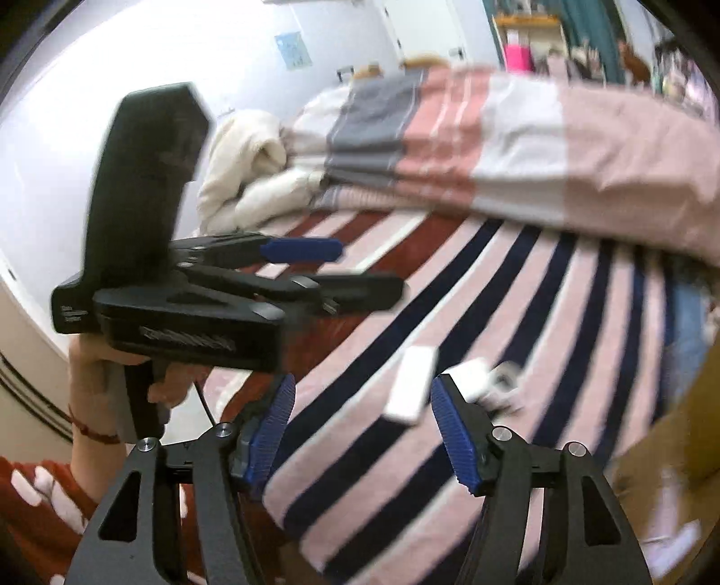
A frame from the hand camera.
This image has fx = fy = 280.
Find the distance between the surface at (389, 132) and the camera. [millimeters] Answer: About 480 mm.
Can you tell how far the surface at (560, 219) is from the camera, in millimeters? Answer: Approximately 326 mm.
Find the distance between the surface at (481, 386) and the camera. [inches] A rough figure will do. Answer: Roughly 9 in from the viewpoint.
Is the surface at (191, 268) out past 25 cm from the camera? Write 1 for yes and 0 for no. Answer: 0
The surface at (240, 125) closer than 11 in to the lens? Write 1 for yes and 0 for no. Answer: 0
